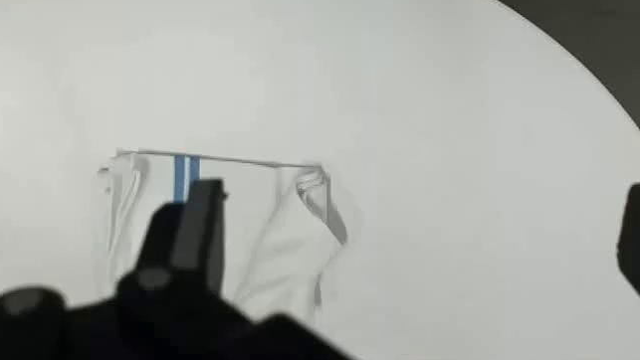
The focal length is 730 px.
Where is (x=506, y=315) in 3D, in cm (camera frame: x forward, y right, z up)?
(72.4, 17.7, -12.9)

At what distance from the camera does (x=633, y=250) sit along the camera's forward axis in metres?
0.162

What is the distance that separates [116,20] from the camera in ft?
2.081

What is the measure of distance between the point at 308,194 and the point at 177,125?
0.138m

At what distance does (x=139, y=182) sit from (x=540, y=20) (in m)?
0.860

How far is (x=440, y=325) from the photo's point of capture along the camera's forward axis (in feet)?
2.415

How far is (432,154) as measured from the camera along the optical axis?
0.664 m

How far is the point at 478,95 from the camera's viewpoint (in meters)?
0.639

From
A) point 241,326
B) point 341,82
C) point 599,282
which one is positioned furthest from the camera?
point 599,282

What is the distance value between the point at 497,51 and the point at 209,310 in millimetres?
553

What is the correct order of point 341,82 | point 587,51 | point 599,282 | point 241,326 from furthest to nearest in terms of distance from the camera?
point 587,51 > point 599,282 > point 341,82 > point 241,326

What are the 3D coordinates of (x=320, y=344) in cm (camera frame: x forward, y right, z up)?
(9.7, 0.0, -2.1)

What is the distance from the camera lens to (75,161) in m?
0.692

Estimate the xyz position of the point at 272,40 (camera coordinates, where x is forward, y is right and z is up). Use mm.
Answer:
(633, -42, 123)

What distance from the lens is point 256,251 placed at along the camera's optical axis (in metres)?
0.716

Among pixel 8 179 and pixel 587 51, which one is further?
pixel 587 51

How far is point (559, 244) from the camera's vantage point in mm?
688

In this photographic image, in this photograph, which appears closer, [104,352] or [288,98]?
[104,352]

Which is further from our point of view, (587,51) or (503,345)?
(587,51)

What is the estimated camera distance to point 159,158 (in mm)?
680

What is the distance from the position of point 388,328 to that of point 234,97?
27.8 centimetres

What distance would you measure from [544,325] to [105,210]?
1.441ft

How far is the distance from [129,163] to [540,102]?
0.374 metres
